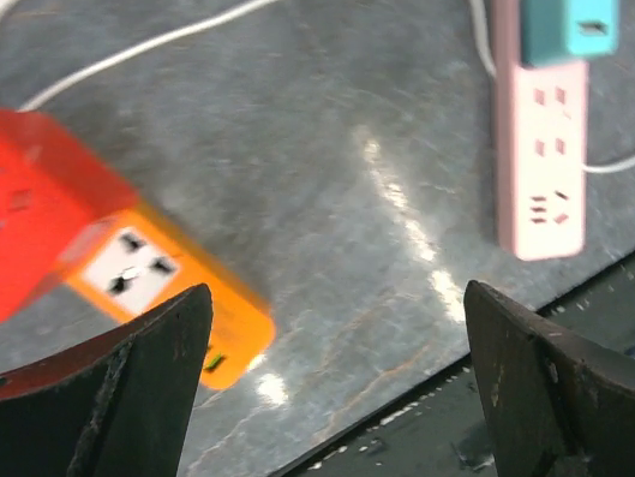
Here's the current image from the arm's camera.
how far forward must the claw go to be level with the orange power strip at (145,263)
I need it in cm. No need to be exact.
6 centimetres
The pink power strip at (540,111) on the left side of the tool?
nope
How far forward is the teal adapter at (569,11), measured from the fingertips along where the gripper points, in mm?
129 millimetres
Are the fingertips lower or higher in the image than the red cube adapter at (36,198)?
lower
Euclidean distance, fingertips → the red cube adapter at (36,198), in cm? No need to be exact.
11 centimetres
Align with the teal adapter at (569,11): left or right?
right
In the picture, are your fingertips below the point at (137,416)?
nope
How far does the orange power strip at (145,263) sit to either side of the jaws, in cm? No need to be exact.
left: 10 centimetres
